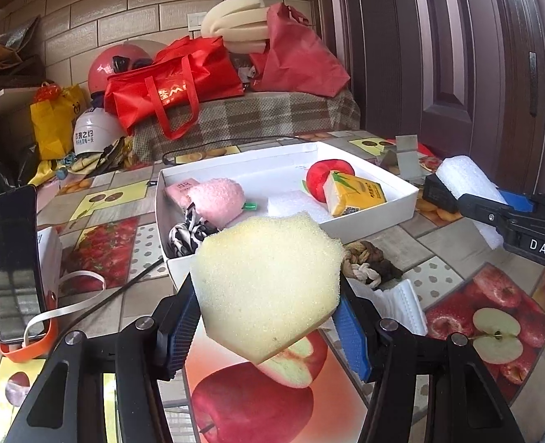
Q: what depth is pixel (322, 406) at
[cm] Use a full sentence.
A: The estimated depth of pixel (322, 406) from the camera is 12.4 cm.
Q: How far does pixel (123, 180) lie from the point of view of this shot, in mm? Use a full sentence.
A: The estimated depth of pixel (123, 180) from the camera is 493 mm.
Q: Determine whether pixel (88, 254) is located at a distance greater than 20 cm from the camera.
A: Yes
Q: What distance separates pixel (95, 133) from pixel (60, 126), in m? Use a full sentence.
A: The distance of pixel (95, 133) from pixel (60, 126) is about 0.146 m.
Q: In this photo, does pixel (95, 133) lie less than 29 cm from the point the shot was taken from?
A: No
